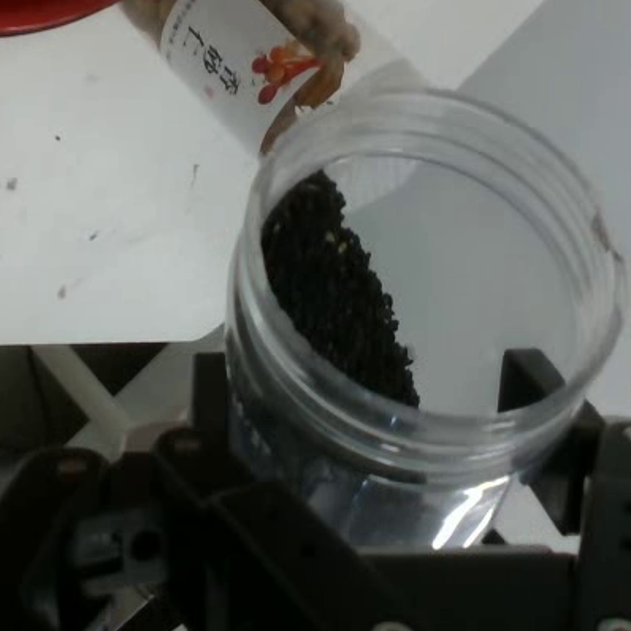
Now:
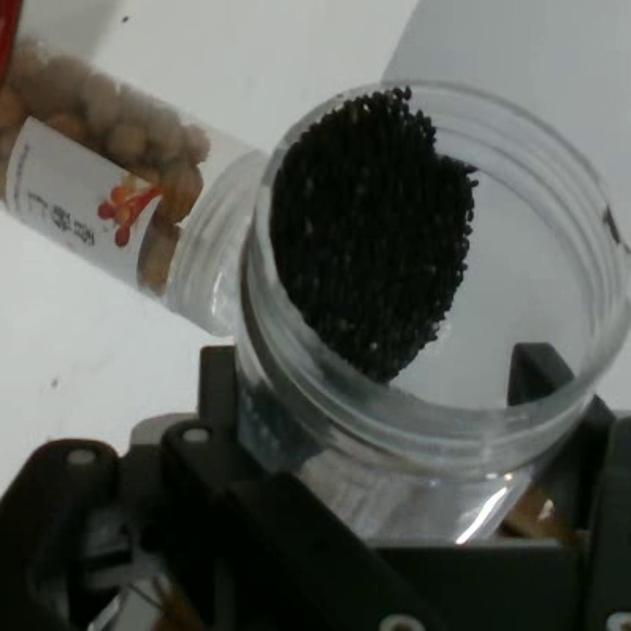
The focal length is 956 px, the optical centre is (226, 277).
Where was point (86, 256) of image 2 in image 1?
[218, 106]
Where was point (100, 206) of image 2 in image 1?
[256, 60]
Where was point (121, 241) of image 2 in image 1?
[264, 99]
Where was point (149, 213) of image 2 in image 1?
[302, 81]
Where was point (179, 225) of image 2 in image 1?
[325, 101]
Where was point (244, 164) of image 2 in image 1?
[399, 68]
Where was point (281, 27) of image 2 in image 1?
out of view
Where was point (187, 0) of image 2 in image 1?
out of view
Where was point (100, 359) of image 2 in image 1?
[138, 233]
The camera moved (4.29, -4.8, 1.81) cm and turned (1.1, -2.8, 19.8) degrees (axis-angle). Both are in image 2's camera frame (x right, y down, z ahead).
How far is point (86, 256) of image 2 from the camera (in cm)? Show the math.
Match in image 1: (218, 106)
Lens distortion: small
Without the rotation = (218, 106) rotated by (-1.1, 2.8, -19.8) degrees = (210, 129)
Parallax in y = 129 - 256 = -127 px
Pixels from centre = 129 - 277 = -148 px
Depth = (focal length * move down - pixels from centre * move ahead) / parallax = (956 * (-4.8) - (-148) * 1.81) / (-127) = (-4588.8 - (-267.88)) / (-127) = -4320.92 / (-127) = 34.0 cm
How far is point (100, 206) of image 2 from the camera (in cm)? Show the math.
Match in image 1: (256, 60)
Lens distortion: small
Without the rotation = (256, 60) rotated by (-1.1, 2.8, -19.8) degrees = (230, 73)
Parallax in y = 73 - 206 = -133 px
Pixels from centre = 73 - 277 = -204 px
Depth = (focal length * move down - pixels from centre * move ahead) / parallax = (956 * (-4.8) - (-204) * 1.81) / (-133) = (-4588.8 - (-369.24)) / (-133) = -4219.56 / (-133) = 31.7 cm
